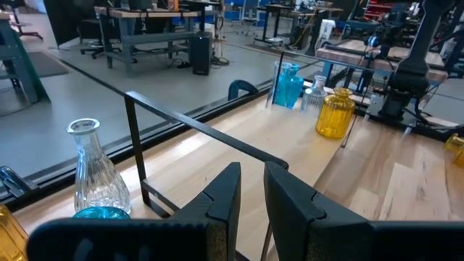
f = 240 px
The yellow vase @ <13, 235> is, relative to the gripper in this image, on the left.
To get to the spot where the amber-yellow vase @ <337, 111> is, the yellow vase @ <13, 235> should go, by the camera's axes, 417mm to the right, 143mm up and 216mm forward.
